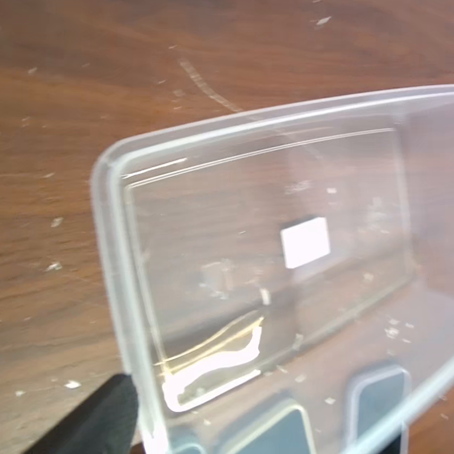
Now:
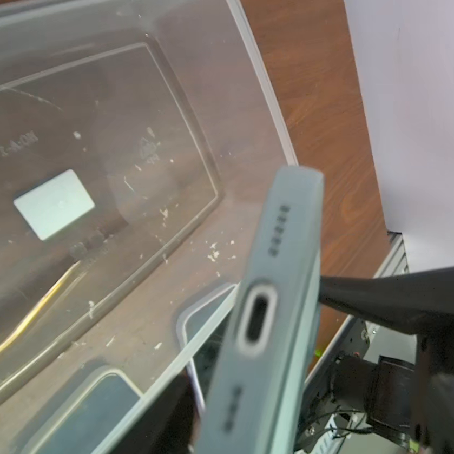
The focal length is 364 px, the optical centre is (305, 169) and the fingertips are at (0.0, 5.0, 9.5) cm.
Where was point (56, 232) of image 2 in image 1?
[298, 265]
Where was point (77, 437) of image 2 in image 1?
out of view
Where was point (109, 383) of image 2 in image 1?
[293, 418]
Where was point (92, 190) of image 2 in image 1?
[330, 238]
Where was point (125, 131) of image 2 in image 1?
[361, 196]
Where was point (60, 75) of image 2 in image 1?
[335, 141]
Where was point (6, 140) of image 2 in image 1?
[291, 182]
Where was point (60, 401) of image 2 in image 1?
[256, 415]
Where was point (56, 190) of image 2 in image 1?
[308, 230]
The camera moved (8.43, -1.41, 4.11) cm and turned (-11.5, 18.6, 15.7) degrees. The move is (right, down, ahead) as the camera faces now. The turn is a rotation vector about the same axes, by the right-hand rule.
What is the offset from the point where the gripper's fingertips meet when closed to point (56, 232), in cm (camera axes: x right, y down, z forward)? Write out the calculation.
Same point in image 1: (298, 265)
Lens distortion: small
Corrected for the turn = (298, 265) rotated by (11.5, -18.6, -15.7) degrees = (196, 208)
Parallax in x = 196 - 56 = 140 px
Pixels from centre = 196 - 305 = -109 px
Depth = (focal length × move right - pixels from centre × move ahead) / parallax = (364 × 8.43 - (-109) × 4.11) / 140 = (3068.52 - (-447.99)) / 140 = 3516.51 / 140 = 25.1 cm
Right of the camera ≈ -17.2 cm
Down from the camera ≈ 4.0 cm
From the fingertips = (right, down, depth) - fingertips = (-17.2, 4.0, 25.1) - (0.0, 5.0, 9.5) = (-17.2, -1.0, 15.6) cm
If I closed now, would that point be between the fingertips? no
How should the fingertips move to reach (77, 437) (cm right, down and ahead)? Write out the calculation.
Same point in image 1: out of view, so can't triangulate
Estimated depth ≈ 26.1 cm
Right of the camera ≈ -16.5 cm
Down from the camera ≈ 18.0 cm
From the fingertips = (right, down, depth) - fingertips = (-16.5, 18.0, 26.1) - (0.0, 5.0, 9.5) = (-16.5, 13.0, 16.6) cm
If I closed now, would that point be between the fingertips? no
